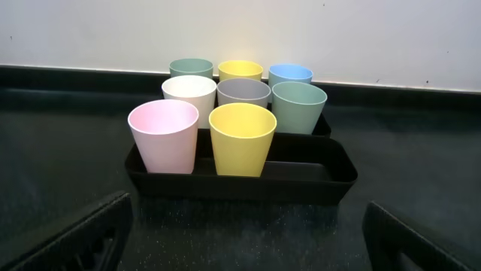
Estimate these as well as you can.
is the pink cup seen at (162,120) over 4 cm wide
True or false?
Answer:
true
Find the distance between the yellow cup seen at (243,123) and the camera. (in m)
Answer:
Estimated at 0.308 m.
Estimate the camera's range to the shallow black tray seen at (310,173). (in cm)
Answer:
Roughly 33.7 cm from the viewpoint.
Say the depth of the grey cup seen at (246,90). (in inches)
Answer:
Its depth is about 15.2 in.
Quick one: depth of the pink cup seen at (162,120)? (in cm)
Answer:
Close to 29.6 cm.
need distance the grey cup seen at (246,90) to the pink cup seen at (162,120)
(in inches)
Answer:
It's about 5.8 in.
